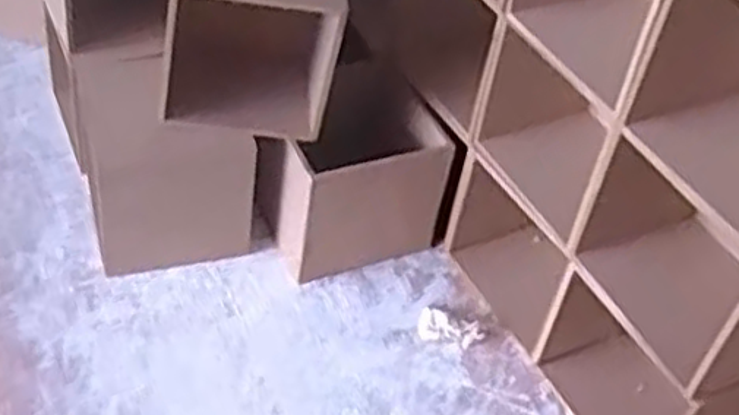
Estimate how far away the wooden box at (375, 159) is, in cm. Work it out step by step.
Opposite edges: (363, 61), (363, 267)
Physical size ≈ 15.4 cm
Size in the image = 267 - 61 = 206 px
Focal length ≈ 940 px
Depth = focal length · physical size / size in the image = 940 · 15.4 / 206 = 70.3 cm
